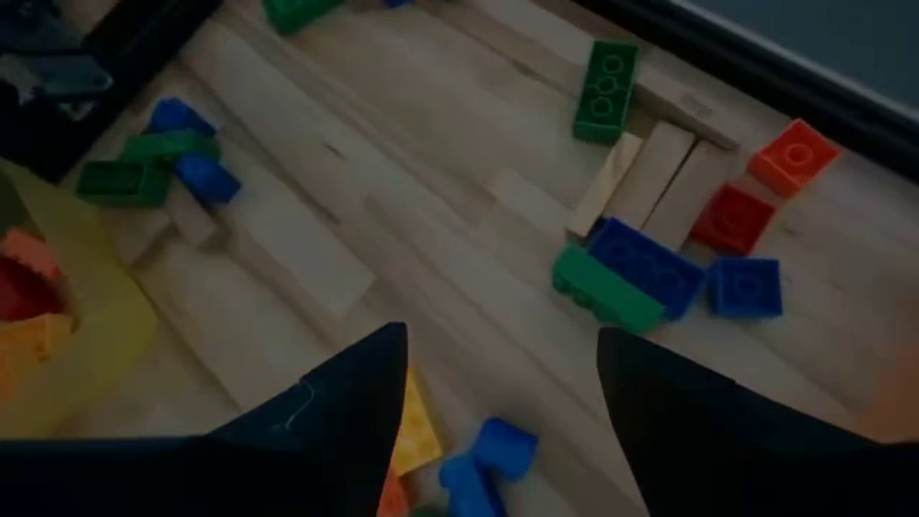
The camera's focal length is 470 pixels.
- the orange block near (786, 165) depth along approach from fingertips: 0.18 m
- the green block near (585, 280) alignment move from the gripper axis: right 0.06 m, then down 0.05 m
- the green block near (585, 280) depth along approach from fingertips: 0.15 m
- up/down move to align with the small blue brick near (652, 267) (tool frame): down 0.04 m
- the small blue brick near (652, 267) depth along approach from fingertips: 0.16 m
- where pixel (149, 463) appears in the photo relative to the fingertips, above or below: below
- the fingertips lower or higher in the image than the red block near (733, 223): lower
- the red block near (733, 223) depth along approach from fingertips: 0.16 m
